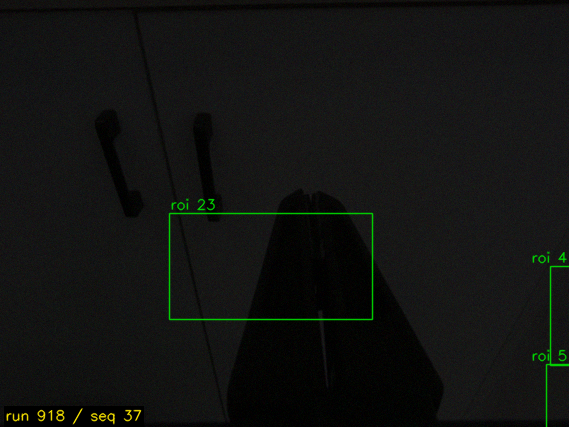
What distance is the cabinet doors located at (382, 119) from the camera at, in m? 0.327
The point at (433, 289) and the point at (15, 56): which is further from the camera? point at (433, 289)
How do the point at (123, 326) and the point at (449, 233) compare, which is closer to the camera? point at (449, 233)
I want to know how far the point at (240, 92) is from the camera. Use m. 0.316
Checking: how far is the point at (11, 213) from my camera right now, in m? 0.406
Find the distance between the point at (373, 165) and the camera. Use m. 0.356
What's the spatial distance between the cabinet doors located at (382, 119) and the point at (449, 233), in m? 0.158
